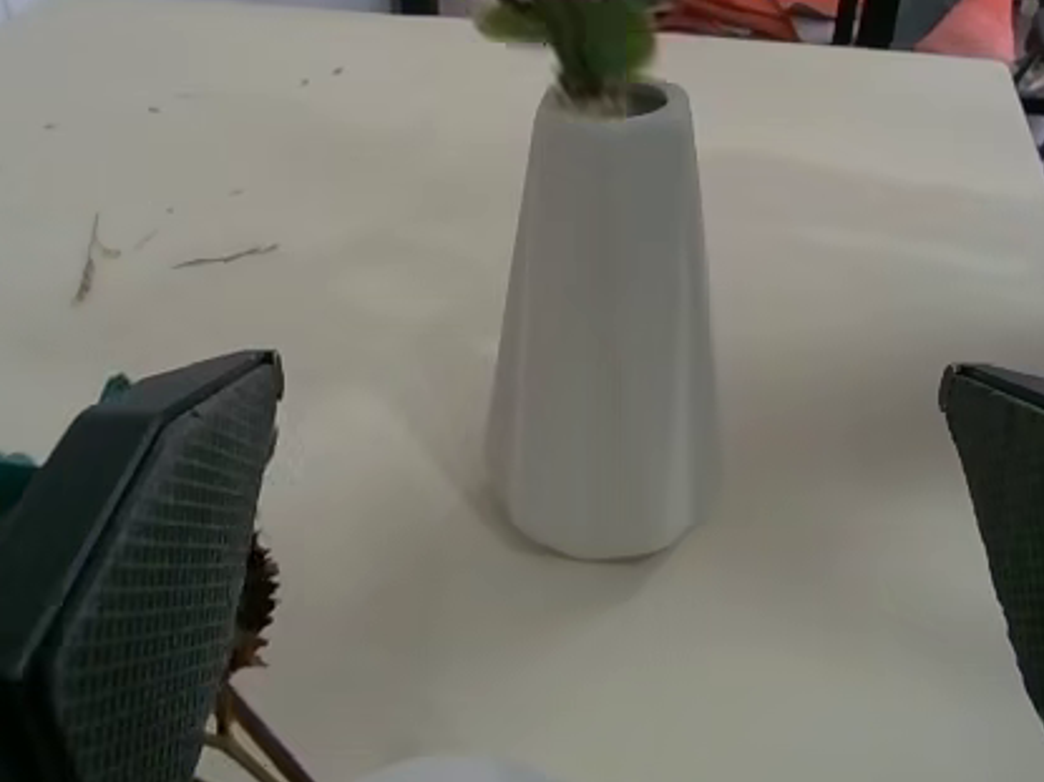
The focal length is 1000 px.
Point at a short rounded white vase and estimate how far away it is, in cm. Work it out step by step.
Location: (605, 406)
Edges: (504, 329), (707, 317)
Size in pixels = √((707 − 504)² + (329 − 317)²) = 203 px
Actual size ≈ 6.0 cm
Depth = focal length × actual size ÷ size in pixels = 1000 × 6.0 ÷ 203 = 29.6 cm
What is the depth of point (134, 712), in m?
0.068
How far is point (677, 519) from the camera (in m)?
0.308
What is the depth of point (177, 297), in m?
0.453
